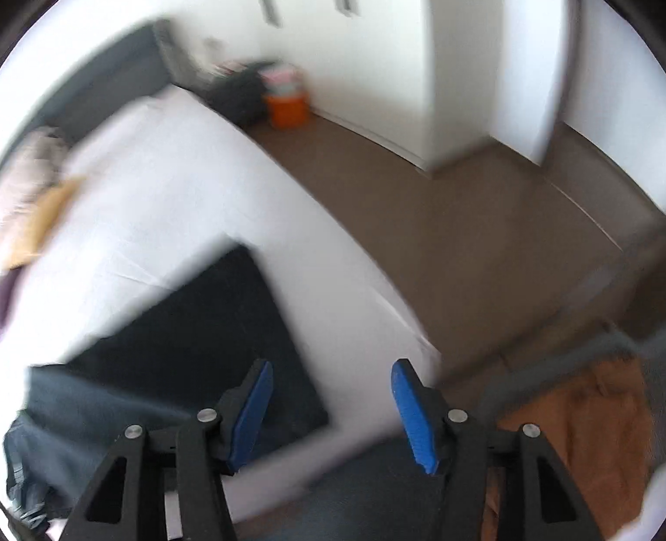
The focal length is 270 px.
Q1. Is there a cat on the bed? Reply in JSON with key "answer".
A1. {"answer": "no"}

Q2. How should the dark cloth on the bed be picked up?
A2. Pinch a raised fold or edge, then lift

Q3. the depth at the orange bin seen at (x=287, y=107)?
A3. Roughly 1.486 meters from the viewpoint.

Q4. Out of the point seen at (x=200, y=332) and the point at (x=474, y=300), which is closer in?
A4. Closer: the point seen at (x=200, y=332)

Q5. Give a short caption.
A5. Gripper over a bed in a blurry bedroom

